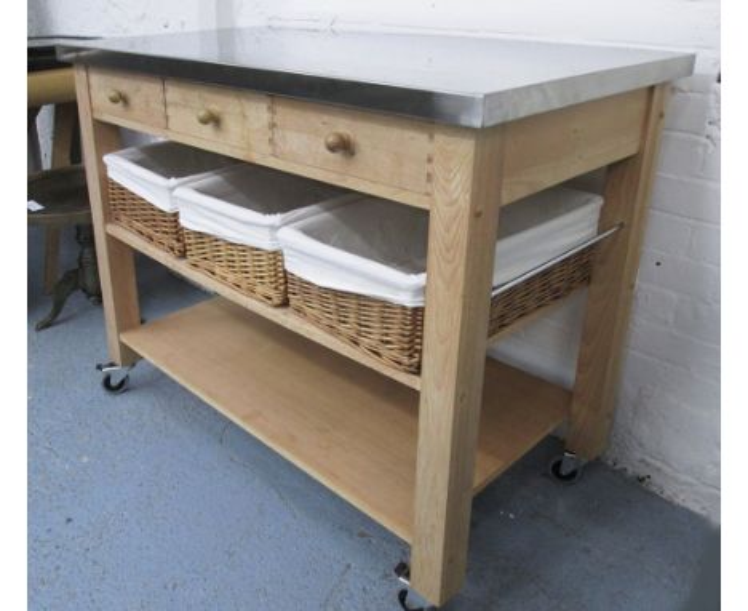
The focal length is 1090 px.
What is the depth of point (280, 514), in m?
2.354
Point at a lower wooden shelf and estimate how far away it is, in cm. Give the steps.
Pixel: (336, 403)
Edges: (122, 339), (521, 455)
Size in pixels = √((521 - 122)² + (455 - 339)²) = 416 px
Physical size ≈ 92.4 cm
Depth = focal length · physical size / size in pixels = 1090 · 92.4 / 416 = 242.1 cm
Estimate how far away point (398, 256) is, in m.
2.184
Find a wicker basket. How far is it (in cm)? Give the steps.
Pixel: (406, 323)
Edges: (294, 311), (588, 279)
Size in pixels = √((588 - 294)² + (311 - 279)²) = 296 px
Physical size ≈ 54.9 cm
Depth = focal length · physical size / size in pixels = 1090 · 54.9 / 296 = 202.2 cm
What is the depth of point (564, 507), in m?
2.373
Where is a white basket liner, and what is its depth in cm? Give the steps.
Pixel: (403, 232)
Edges: (285, 258), (595, 223)
Size in pixels = √((595 - 285)² + (258 - 223)²) = 312 px
Physical size ≈ 60.3 cm
Depth = focal length · physical size / size in pixels = 1090 · 60.3 / 312 = 210.7 cm
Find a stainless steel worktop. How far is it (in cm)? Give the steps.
Pixel: (393, 71)
Edges: (58, 51), (686, 75)
Size in pixels = √((686 - 58)² + (75 - 51)²) = 628 px
Physical size ≈ 111.5 cm
Depth = focal length · physical size / size in pixels = 1090 · 111.5 / 628 = 193.5 cm
